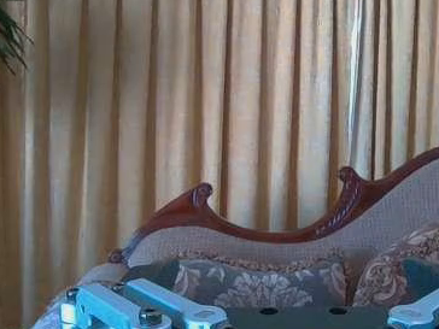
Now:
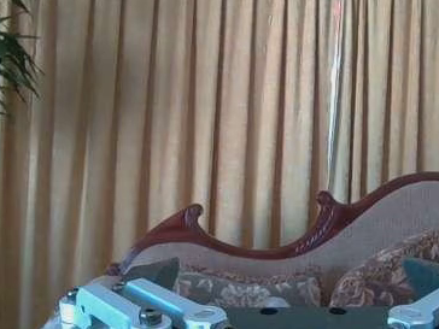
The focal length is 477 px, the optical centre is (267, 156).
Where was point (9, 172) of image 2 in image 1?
[4, 152]
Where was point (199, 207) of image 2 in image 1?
[209, 187]
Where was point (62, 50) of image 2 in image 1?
[55, 17]
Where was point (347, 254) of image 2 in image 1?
[374, 237]
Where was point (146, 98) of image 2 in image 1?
[149, 68]
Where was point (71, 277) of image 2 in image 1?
[75, 263]
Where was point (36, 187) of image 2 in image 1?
[34, 167]
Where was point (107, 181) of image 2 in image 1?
[110, 159]
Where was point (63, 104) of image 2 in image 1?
[59, 77]
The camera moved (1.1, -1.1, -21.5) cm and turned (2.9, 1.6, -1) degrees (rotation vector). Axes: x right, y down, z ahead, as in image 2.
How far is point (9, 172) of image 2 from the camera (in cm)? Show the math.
In image 1: (4, 152)
Lens distortion: small
With the camera's turn undone = (4, 152) rotated by (-2.9, -1.6, 1) degrees = (-14, 171)
Disparity in x = -14 − 9 = -23 px
Pixels from centre = -14 − 267 = -281 px
Depth = (focal length × move right − pixels from centre × move ahead) ÷ disparity = (477 × 1.1 − (-281) × (-21.5)) ÷ (-23) = (524.7 − 6041.5) ÷ (-23) = -5516.8 ÷ (-23) = 239.9 cm
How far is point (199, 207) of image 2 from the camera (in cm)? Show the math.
In image 1: (209, 187)
Lens distortion: small
With the camera's turn undone = (209, 187) rotated by (-2.9, -1.6, 1) degrees = (194, 210)
Disparity in x = 194 − 199 = -5 px, too small to triangulate
Depth ≈ 203.6 cm
